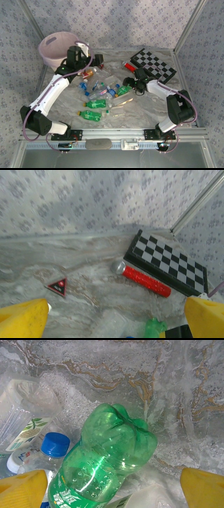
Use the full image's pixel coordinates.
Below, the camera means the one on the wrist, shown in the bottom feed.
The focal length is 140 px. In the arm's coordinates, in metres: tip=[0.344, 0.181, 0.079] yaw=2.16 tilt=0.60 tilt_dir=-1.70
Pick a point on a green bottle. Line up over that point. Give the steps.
Green bottle: pixel (105, 458)
Spot straight below the gripper: (120, 470)
Gap right in the image: about -0.009 m
Gap up in the image: about 0.010 m
Image right, in the arm's axes = (cos(yaw), sin(yaw)) = (cos(2.16), sin(2.16)) = (-0.556, 0.831)
Image up, in the arm's axes = (-sin(yaw), cos(yaw)) = (-0.831, -0.556)
Move = gap right * image right + gap up * image up = -0.009 * (-0.556, 0.831) + 0.010 * (-0.831, -0.556) = (-0.003, -0.013) m
Target = tip + move = (0.344, 0.181) + (-0.003, -0.013) = (0.341, 0.168) m
Length of the move = sqrt((-0.003)^2 + (-0.013)^2) = 0.013 m
Lined up before moving (within 0.02 m)? 0.013 < 0.02, so yes
